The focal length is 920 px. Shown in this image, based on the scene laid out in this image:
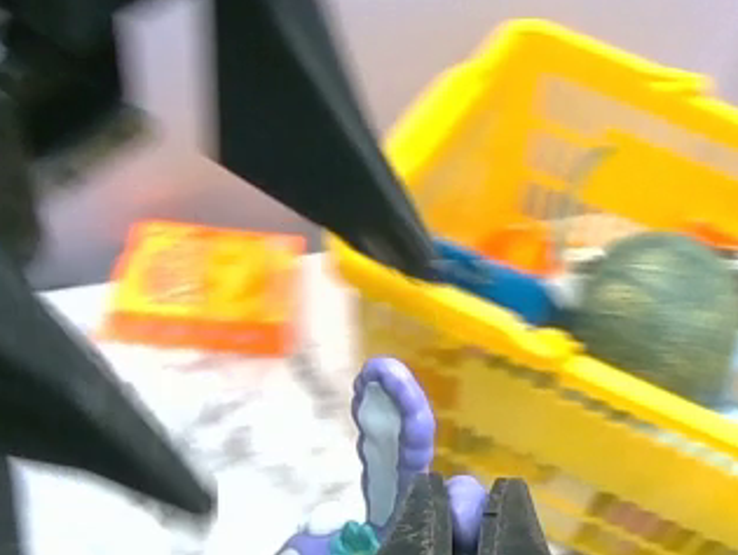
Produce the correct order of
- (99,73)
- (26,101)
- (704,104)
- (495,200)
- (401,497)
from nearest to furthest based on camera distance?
1. (401,497)
2. (26,101)
3. (99,73)
4. (704,104)
5. (495,200)

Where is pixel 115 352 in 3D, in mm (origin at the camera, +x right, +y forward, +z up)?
(-203, 787, -63)

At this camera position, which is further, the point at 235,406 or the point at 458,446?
the point at 235,406

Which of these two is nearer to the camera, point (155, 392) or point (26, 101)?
point (26, 101)

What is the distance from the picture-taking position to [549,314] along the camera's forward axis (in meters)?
0.528

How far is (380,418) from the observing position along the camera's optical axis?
0.155 metres

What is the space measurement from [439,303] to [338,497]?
0.813 ft

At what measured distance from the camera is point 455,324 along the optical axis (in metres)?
0.526

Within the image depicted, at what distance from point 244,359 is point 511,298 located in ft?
1.074

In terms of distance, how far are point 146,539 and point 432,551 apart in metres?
0.609

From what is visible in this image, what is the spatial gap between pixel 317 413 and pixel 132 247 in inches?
8.27

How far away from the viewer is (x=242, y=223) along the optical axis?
2.875ft

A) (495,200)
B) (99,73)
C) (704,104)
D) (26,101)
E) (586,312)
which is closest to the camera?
(26,101)

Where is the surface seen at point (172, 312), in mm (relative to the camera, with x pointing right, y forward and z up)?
(-154, 765, -30)

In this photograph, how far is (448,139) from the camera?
0.652 meters

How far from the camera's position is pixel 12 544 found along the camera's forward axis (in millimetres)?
663

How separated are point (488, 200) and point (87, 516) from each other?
16.14 inches

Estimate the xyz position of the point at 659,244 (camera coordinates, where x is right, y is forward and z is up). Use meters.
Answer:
(0.183, 0.569, 0.022)

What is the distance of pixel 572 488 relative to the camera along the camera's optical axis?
612 mm

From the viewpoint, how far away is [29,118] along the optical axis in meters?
0.233

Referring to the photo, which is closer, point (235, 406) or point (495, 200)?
point (235, 406)

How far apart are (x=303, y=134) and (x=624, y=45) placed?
692 millimetres

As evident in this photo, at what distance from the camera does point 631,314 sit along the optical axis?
1.800 ft
